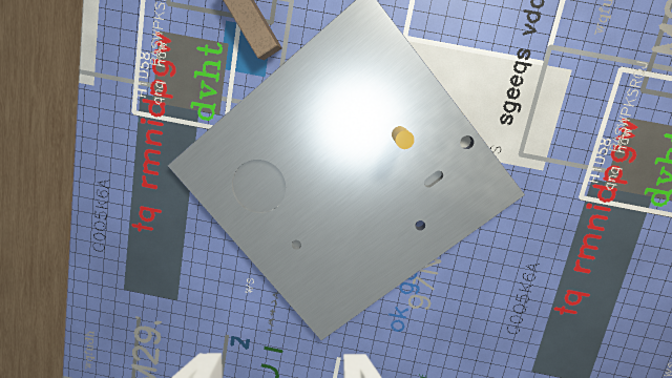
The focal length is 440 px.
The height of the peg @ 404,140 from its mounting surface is 4.8 cm.
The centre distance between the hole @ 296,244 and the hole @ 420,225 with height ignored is 10.4 cm.
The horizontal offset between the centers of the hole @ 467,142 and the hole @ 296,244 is 16.1 cm.
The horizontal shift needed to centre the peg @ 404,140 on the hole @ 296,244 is 12.5 cm.
